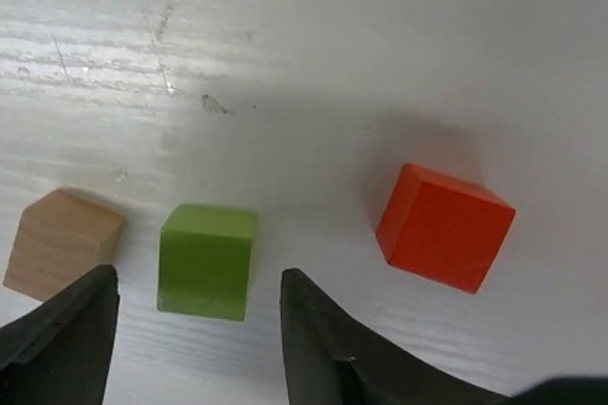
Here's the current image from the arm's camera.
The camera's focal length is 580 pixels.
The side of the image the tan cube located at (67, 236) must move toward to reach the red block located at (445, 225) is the right.
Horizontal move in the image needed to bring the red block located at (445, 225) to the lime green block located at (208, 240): left.
